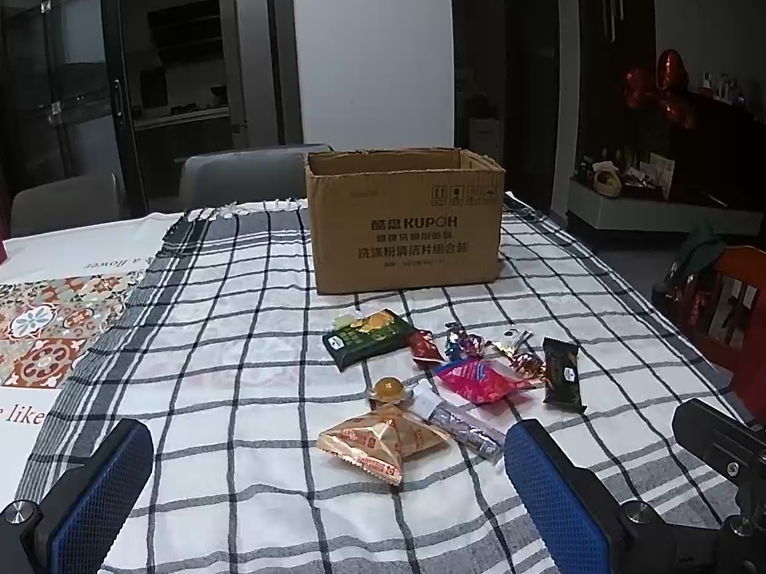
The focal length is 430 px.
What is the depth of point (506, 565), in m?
0.217
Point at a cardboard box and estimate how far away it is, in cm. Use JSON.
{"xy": [396, 218], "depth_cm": 48.2}
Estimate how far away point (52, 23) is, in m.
1.304
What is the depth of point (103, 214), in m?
0.926
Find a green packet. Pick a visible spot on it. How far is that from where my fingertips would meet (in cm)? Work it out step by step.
Where the fingertips would meet: at (327, 412), depth ≈ 13.1 cm
Green packet: at (373, 334), depth ≈ 42.6 cm
Forward = object depth - fingertip depth = 42.6 - 13.1 = 29.5 cm
Right of the fingertips ≈ 4.6 cm
Down from the fingertips ≈ -0.1 cm
Distance = √(forward² + right² + down²) = √(29.5² + 4.6² + (-0.1)²) = 29.9 cm
